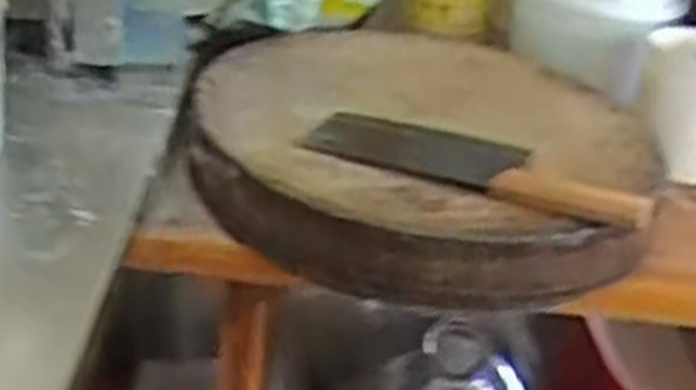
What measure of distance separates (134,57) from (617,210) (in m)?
0.456

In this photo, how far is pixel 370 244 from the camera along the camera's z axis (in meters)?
0.865

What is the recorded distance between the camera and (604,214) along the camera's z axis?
3.016ft

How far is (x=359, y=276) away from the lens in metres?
0.861

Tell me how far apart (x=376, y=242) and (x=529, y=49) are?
1.752 feet

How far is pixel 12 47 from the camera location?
1.052 meters

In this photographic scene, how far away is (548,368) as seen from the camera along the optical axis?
1.250 meters

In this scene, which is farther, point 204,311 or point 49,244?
point 204,311

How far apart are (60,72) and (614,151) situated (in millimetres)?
534

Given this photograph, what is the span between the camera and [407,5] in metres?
1.331

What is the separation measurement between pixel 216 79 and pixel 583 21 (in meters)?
0.482

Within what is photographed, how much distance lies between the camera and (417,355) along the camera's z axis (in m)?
1.208

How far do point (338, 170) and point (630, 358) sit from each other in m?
0.453

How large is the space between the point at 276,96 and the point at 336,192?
0.208 metres

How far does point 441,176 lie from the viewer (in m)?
0.949

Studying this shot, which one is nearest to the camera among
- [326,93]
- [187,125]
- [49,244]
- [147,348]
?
[49,244]

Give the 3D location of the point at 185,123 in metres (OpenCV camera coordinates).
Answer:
(-0.148, -0.065, 1.005)

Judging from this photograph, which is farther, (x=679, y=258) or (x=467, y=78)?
(x=467, y=78)

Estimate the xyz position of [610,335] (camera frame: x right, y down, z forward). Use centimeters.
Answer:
(27.8, 14.9, 118.9)

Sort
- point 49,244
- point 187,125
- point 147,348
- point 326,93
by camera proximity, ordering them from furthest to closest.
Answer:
point 147,348 > point 326,93 > point 187,125 > point 49,244

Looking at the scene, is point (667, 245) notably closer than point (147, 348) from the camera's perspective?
Yes

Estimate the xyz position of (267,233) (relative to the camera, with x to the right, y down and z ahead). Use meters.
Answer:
(-0.064, 0.031, 0.885)

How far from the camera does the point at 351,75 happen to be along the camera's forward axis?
117.4cm
